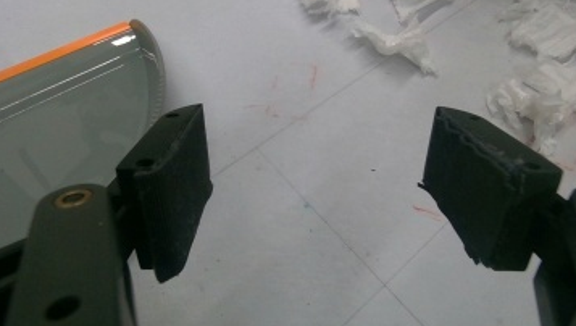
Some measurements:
Q1. So how far is pixel (439,16) from the dustpan at (44,131)? Measure in centimeters. A rough figure will do.
A1. 26

Q2. How far from the camera would you say the dustpan at (44,131) is? Measure in centimeters. A rough figure will do.
A2. 20

Q3. How far from the camera would you say pixel (125,112) is? Measure in centimeters. A rough figure will do.
A3. 20

